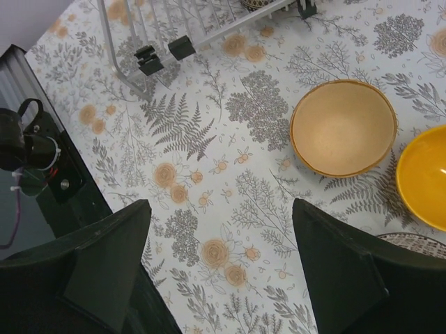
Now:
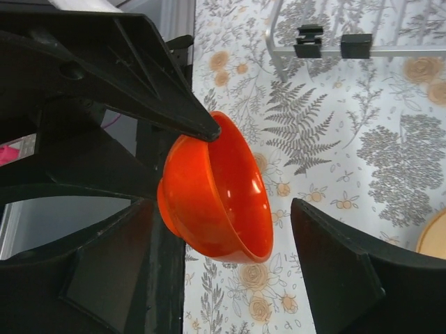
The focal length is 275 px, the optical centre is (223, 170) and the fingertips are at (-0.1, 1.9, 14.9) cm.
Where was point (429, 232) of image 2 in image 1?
[295, 141]
